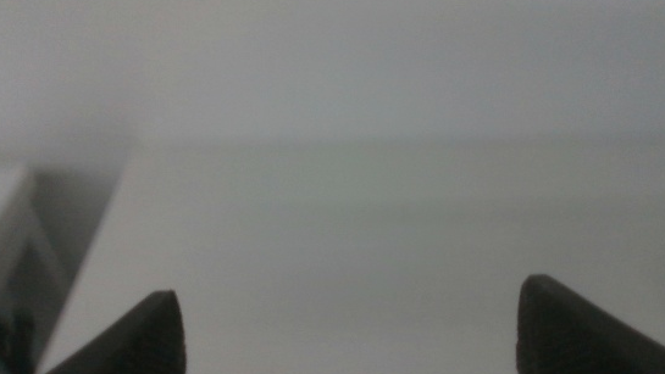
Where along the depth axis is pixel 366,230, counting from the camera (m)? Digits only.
0.517
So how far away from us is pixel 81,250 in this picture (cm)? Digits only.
70.5
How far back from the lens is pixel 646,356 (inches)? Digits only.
3.2
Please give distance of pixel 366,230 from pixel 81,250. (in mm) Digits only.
397
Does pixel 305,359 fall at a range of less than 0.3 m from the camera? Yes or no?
No.
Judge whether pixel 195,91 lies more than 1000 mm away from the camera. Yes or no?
No.
